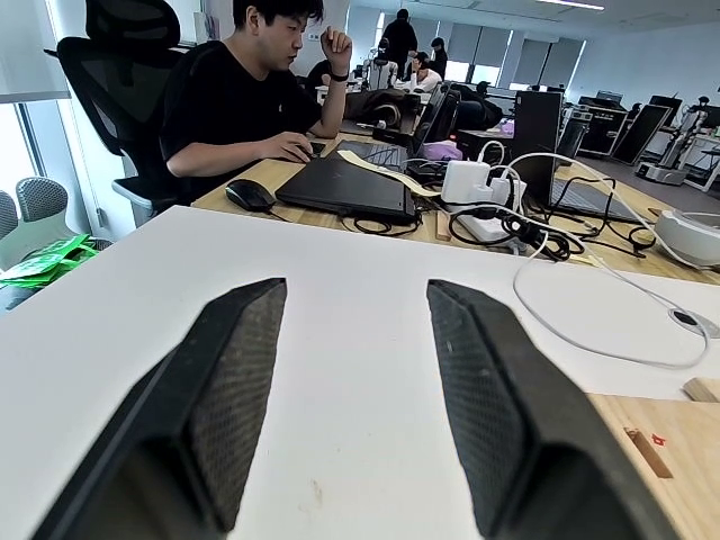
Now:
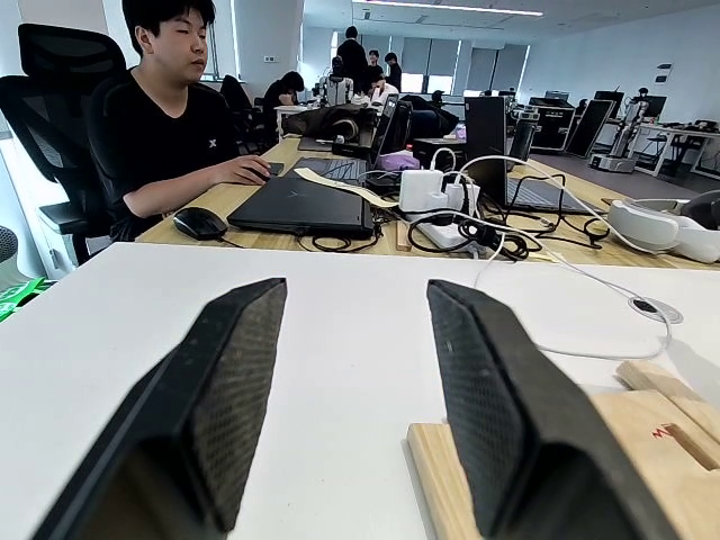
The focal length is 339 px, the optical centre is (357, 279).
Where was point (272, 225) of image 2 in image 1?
[317, 203]
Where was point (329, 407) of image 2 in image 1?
[372, 375]
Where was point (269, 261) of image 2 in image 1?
[311, 238]
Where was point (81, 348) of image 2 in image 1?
[149, 297]
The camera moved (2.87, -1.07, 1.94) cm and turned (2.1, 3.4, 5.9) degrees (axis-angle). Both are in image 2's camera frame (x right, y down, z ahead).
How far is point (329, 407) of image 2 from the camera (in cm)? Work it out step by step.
Match in image 1: (372, 375)
Lens distortion: small
Without the rotation = (372, 375) rotated by (-2.1, -3.4, -5.9) degrees = (362, 387)
Shift in x = 362 - 329 = 33 px
Pixels from centre = 362 - 357 = 5 px
Depth = (focal length · move right - pixels from centre · move ahead) / shift = (339 · 2.87 - 5 · 1.94) / 33 = (972.93 - 9.7) / 33 = 963.23 / 33 = 29.2 cm
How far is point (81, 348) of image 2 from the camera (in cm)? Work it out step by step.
Match in image 1: (149, 297)
Lens distortion: small
Without the rotation = (149, 297) rotated by (-2.1, -3.4, -5.9) degrees = (123, 334)
Shift in x = 123 - 81 = 42 px
Pixels from centre = 123 - 357 = -234 px
Depth = (focal length · move right - pixels from centre · move ahead) / shift = (339 · 2.87 - (-234) · 1.94) / 42 = (972.93 - (-453.96)) / 42 = 1426.89 / 42 = 34.0 cm
